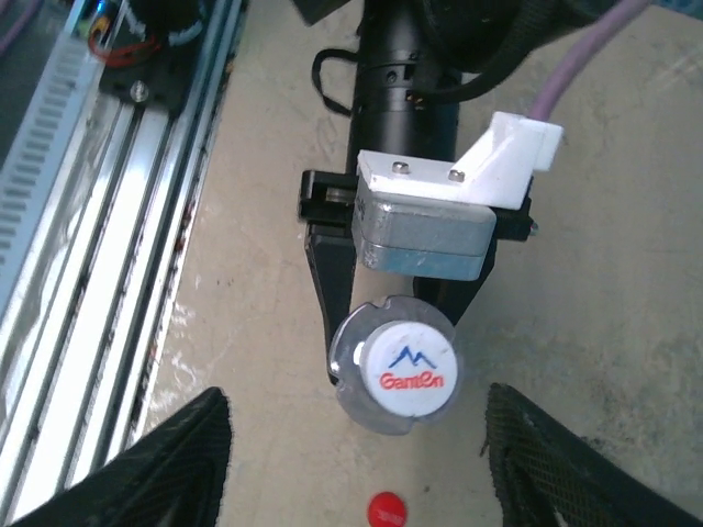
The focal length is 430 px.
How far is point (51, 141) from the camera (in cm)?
36.0
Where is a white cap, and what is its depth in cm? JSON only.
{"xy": [408, 369], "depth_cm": 14.3}
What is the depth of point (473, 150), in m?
0.146
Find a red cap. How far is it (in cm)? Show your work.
Position in the image: (386, 509)
Edges: (368, 508), (406, 508)
Span in the image = 406 − 368 = 38 px
Real span ≈ 3.1 cm
Depth = focal length × real span / span in the image = 430 × 3.1 / 38 = 35.1 cm
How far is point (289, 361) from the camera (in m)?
0.358
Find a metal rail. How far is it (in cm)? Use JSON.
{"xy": [99, 220], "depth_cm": 35.4}
